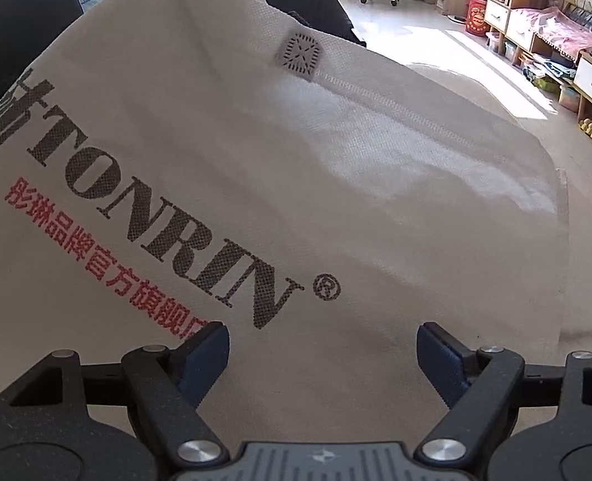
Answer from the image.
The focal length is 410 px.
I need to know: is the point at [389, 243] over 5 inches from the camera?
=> Yes.
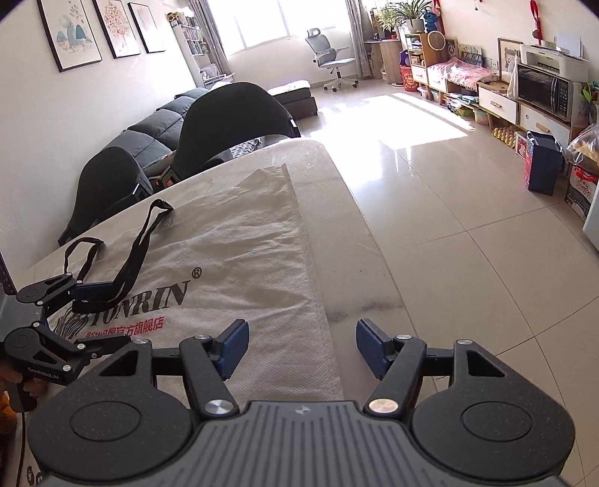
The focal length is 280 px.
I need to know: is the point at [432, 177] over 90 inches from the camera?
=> No.
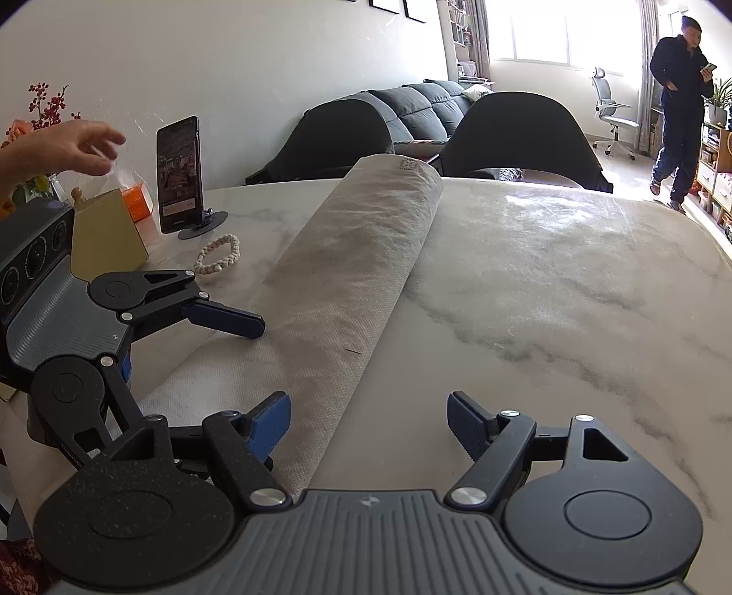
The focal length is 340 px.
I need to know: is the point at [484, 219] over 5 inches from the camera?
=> Yes.
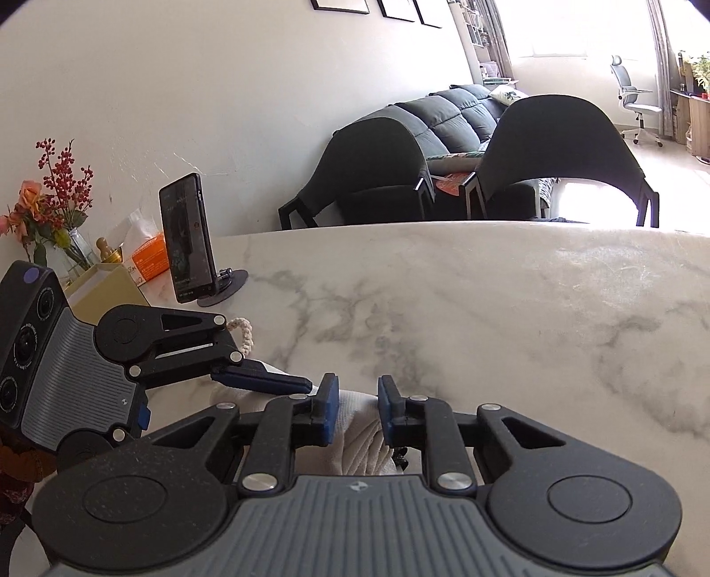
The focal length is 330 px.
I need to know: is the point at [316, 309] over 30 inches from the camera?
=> No.
